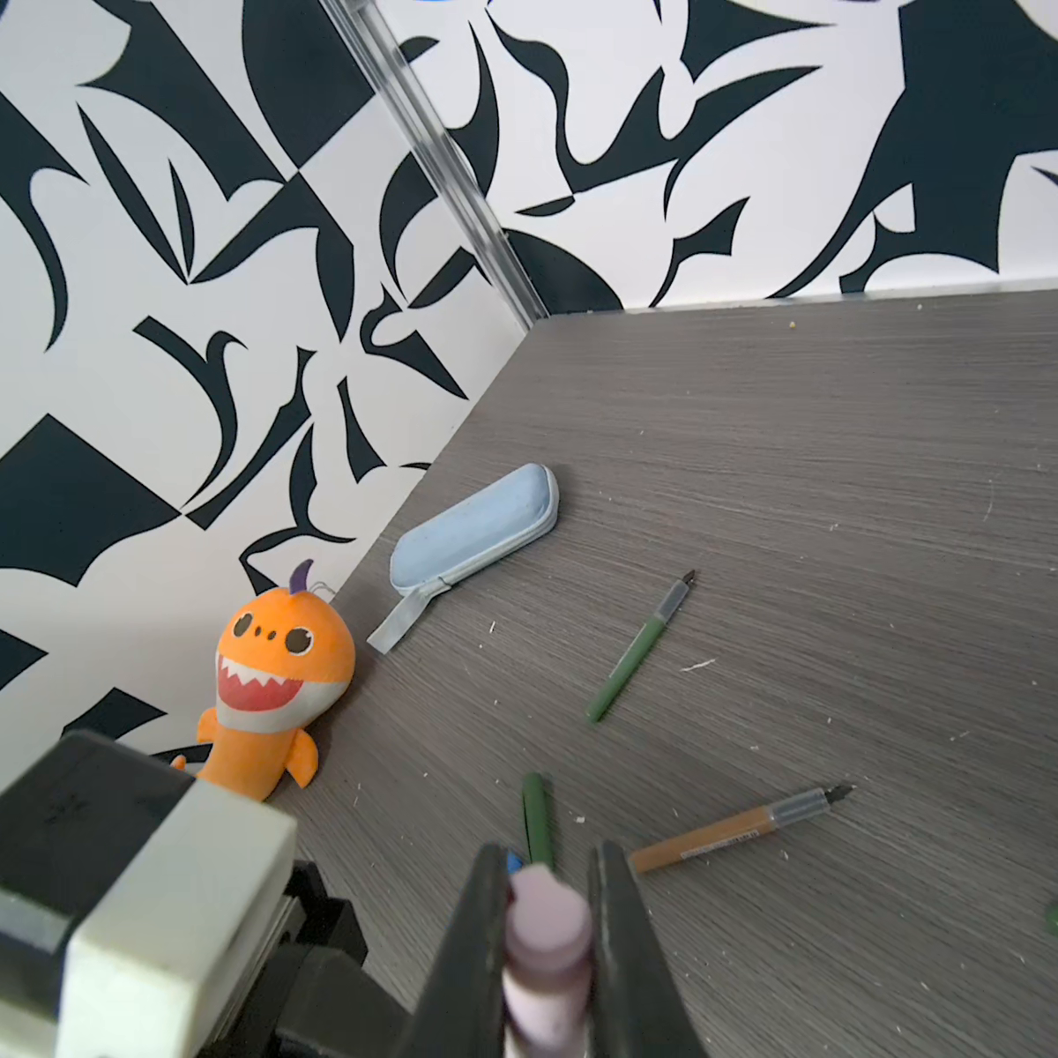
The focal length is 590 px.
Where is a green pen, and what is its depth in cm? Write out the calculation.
Location: (652, 629)
Edges: (589, 719), (694, 570)
Apparent span = √((694 - 589)² + (719 - 570)²) = 182 px
True span ≈ 12.3 cm
Depth = focal length × true span / apparent span = 590 × 12.3 / 182 = 39.9 cm
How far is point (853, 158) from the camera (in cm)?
45.8
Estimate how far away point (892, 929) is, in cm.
26.4
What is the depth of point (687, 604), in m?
0.419
